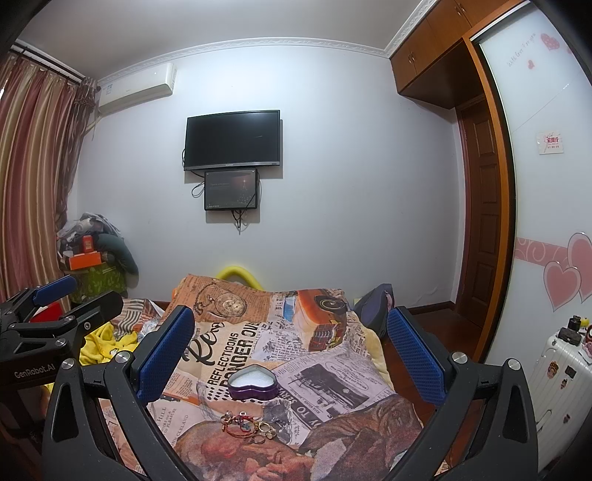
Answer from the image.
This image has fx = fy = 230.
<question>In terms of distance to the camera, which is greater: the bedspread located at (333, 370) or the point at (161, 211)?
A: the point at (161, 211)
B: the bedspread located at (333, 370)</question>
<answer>A</answer>
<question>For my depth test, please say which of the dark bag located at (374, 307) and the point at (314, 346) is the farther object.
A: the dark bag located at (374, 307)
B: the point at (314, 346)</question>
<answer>A</answer>
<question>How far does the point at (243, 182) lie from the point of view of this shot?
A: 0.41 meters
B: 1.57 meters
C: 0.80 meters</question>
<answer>B</answer>
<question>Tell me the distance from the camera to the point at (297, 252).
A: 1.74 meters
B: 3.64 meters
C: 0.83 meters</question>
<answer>A</answer>
